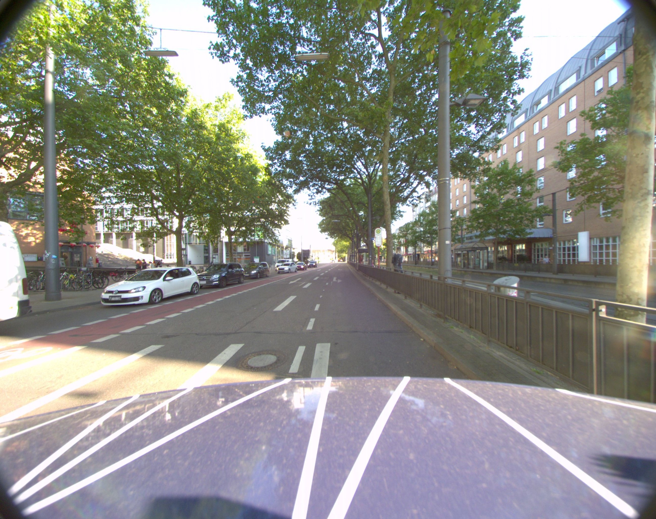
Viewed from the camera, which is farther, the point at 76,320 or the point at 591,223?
the point at 591,223

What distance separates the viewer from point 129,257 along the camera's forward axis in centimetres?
5346

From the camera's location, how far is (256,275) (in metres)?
21.9

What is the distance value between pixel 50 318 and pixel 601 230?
4370 centimetres

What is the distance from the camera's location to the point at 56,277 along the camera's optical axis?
933cm

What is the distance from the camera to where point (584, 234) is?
89.2ft

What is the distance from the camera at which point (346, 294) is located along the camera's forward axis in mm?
11237

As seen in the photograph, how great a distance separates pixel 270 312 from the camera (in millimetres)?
7722

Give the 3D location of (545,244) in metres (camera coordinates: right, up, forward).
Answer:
(31.00, 2.48, 33.01)

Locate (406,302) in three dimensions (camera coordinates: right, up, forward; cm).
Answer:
(257, -135, 768)

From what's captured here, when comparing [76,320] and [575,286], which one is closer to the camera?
[76,320]

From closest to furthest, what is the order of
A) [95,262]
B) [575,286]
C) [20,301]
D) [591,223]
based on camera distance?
[20,301], [575,286], [591,223], [95,262]

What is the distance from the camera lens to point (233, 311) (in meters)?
8.01

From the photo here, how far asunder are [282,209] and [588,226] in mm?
37833

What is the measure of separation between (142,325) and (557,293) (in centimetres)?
1657

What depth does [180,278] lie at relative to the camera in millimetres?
10842

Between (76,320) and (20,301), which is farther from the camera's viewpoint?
(76,320)

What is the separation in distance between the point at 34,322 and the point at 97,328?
9.00ft

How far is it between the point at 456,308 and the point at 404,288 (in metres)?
3.36

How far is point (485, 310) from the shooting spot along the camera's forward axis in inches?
138

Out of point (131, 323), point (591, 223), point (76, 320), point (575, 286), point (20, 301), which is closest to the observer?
point (20, 301)

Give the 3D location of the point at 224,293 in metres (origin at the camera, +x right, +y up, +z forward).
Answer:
(-5.79, -1.73, 12.67)

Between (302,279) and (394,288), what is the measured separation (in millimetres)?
12140
